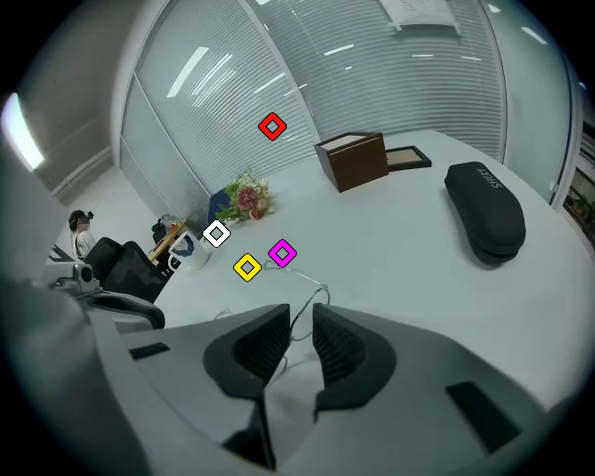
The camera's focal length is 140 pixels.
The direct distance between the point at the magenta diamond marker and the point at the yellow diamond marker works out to 2.9 in.
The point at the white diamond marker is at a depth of 18.6 in.
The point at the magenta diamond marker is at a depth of 9.4 in.
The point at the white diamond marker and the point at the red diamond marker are 24.9 in apart.
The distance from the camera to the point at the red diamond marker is 25.5 in.
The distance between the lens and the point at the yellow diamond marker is 9.8 in.
